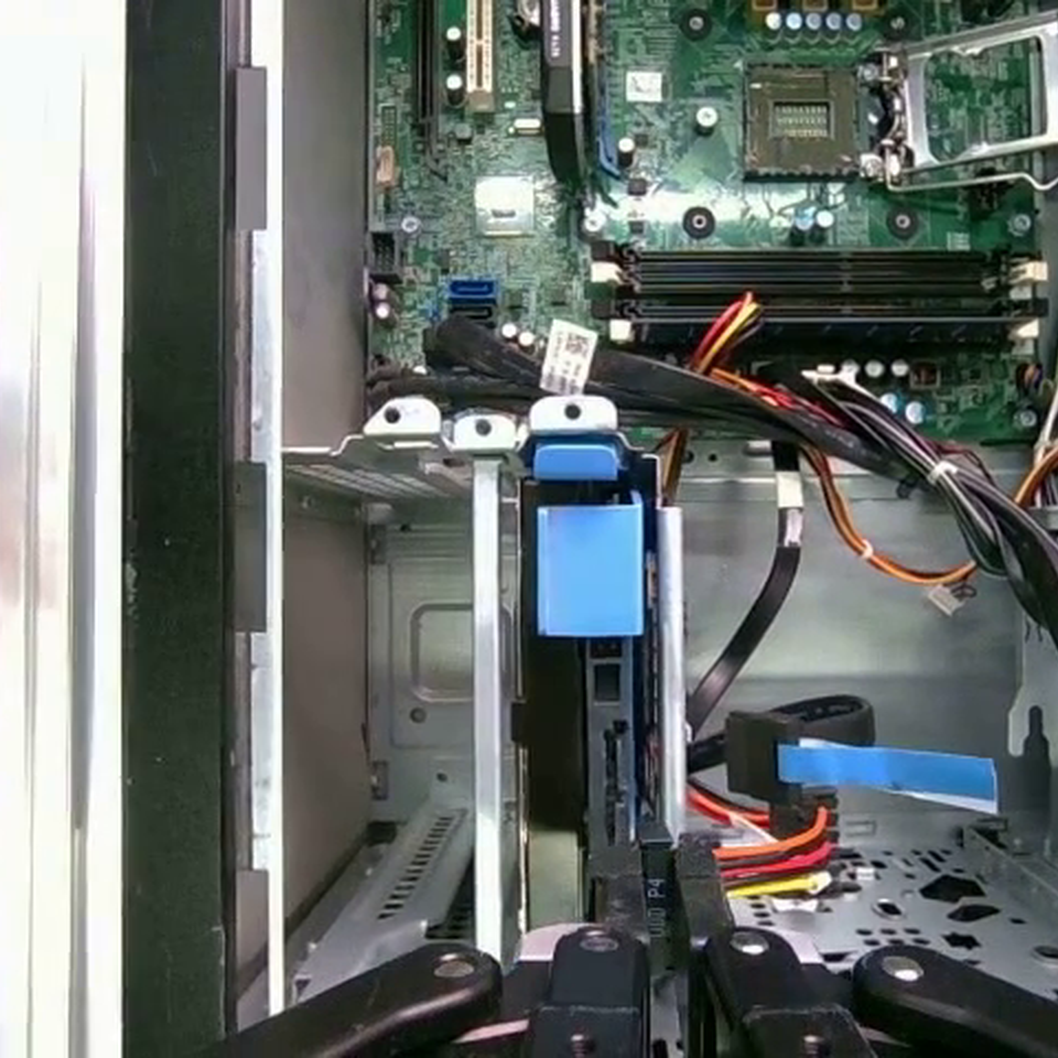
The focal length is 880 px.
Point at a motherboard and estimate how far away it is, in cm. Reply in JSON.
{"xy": [618, 166], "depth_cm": 31.9}
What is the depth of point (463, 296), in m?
0.311
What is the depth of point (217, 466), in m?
0.158
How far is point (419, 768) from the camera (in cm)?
32.4
